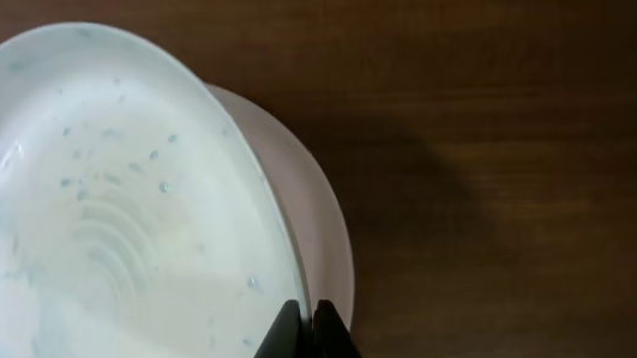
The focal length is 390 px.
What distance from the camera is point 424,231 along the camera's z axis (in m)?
0.192

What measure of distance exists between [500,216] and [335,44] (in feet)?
0.398

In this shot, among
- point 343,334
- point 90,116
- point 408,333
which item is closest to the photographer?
point 343,334

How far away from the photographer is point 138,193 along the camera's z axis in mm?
112

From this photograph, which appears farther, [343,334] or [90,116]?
[90,116]

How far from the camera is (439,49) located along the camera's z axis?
206mm

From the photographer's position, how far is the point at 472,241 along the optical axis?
19.2cm

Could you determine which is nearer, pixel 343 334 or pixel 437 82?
pixel 343 334

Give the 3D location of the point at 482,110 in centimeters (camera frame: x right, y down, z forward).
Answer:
(8.4, -3.5, 20.1)

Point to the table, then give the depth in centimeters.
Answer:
(528,141), 19.9 centimeters

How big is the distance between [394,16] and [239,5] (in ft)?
0.276

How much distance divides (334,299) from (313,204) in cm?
4.7

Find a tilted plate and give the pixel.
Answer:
(108, 225)

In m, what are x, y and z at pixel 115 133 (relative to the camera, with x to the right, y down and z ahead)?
(-0.061, -0.014, 0.115)

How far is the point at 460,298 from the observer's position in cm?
18.8

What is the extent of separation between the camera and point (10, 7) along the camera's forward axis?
0.211 m

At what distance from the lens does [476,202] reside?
7.65 inches

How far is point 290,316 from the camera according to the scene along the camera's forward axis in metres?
0.082

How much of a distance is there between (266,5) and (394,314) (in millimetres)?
173
